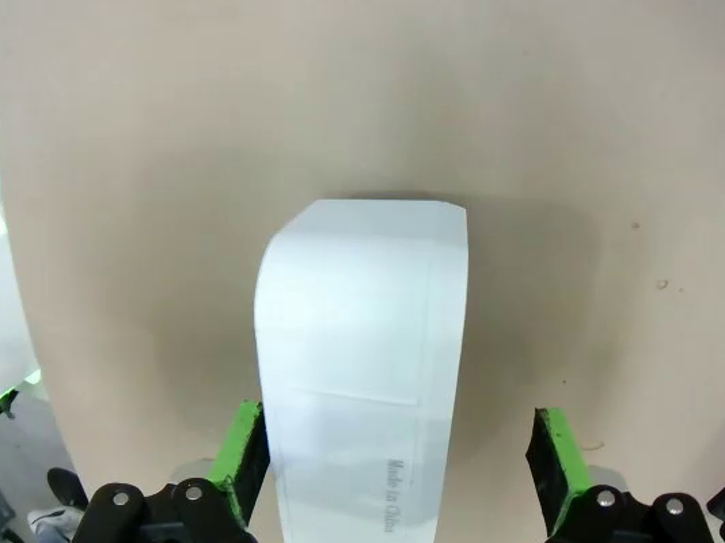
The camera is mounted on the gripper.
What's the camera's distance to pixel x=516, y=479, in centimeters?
Roughly 19.5 centimeters.

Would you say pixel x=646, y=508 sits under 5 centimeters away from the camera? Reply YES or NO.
NO.

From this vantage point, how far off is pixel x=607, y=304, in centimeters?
Roughly 15.8 centimeters.

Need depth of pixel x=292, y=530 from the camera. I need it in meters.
Roughly 0.133 meters.

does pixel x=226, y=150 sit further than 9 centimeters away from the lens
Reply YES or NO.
YES.

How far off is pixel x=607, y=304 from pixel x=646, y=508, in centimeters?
Roughly 8.4 centimeters.

